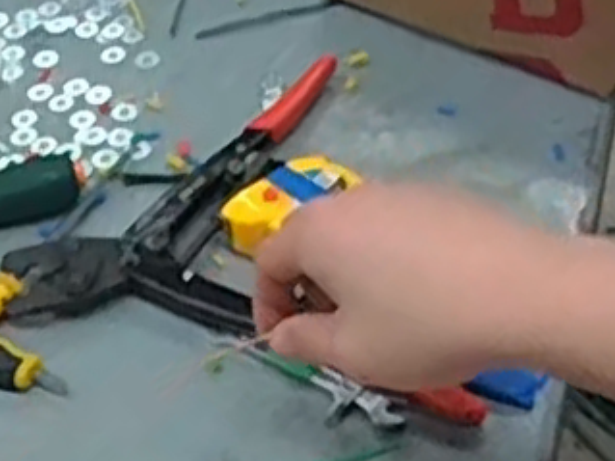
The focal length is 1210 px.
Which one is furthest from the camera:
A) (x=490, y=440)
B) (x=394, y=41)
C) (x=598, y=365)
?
(x=394, y=41)

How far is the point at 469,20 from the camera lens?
81.7 centimetres

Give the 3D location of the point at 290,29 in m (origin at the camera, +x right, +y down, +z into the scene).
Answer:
(-0.012, -0.145, 0.870)

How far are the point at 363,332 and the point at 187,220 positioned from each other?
9.16 inches

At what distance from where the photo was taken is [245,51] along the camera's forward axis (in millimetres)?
854

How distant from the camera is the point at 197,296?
669mm

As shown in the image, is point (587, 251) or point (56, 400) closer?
point (587, 251)

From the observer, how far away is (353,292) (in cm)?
49.0

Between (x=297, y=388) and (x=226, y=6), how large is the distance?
365mm

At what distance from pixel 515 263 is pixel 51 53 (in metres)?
0.483

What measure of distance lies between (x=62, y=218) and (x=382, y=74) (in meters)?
0.242

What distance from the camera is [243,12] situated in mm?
888

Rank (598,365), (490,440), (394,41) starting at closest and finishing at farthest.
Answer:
(598,365)
(490,440)
(394,41)

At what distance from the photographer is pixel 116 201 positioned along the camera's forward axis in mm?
735

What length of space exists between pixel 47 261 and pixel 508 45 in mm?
338

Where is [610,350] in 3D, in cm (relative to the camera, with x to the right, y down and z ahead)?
(11.1, 4.3, 45.5)

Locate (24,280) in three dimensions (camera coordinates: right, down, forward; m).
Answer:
(-0.158, 0.028, 0.677)

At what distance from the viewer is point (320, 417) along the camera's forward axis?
2.024ft

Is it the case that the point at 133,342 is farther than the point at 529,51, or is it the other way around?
the point at 529,51

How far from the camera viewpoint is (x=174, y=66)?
0.844 metres

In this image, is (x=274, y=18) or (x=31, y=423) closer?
(x=31, y=423)

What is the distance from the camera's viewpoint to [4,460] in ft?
1.997

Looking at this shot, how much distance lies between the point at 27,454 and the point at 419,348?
0.758 ft
